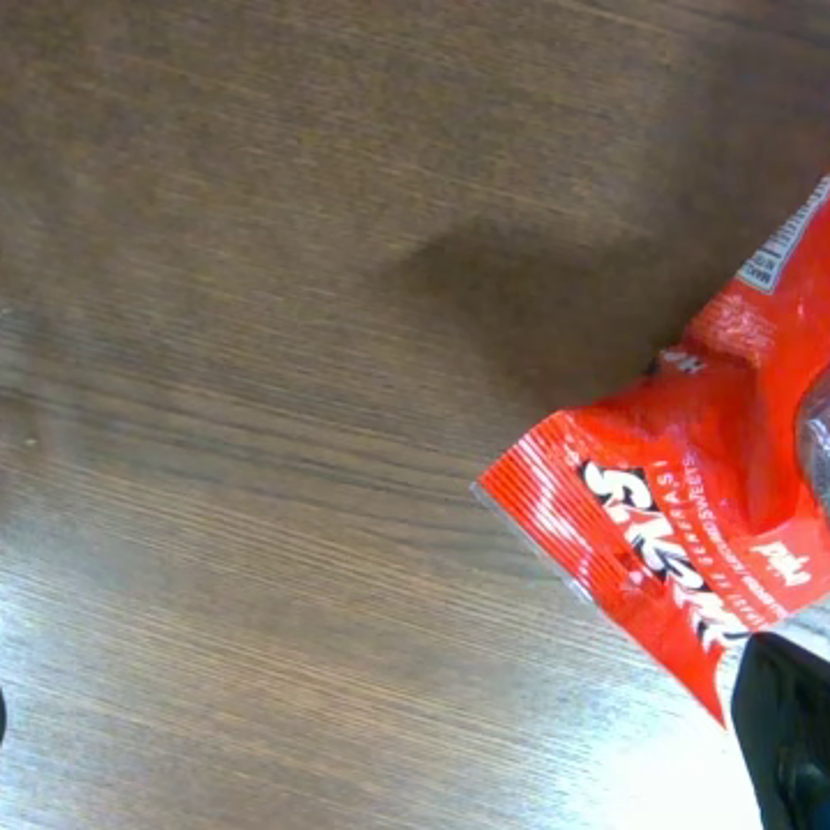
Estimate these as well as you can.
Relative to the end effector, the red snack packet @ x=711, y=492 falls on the right.
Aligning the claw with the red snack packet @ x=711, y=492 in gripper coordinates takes 8.2 centimetres to the right and 2.3 centimetres down.
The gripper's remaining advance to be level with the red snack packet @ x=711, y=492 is 8.3 centimetres.
